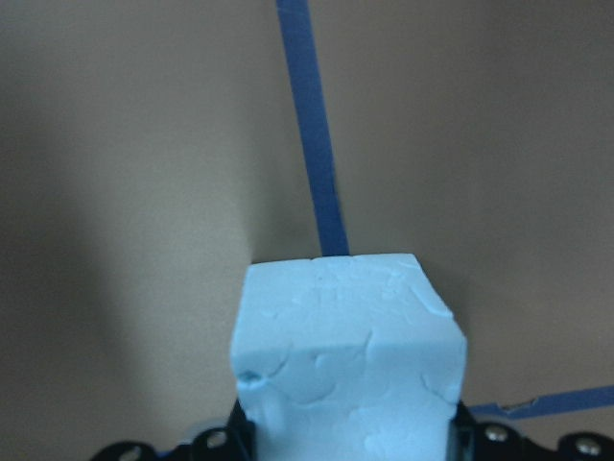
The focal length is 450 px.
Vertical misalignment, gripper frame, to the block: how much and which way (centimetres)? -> That's 3.5cm up, gripper frame.
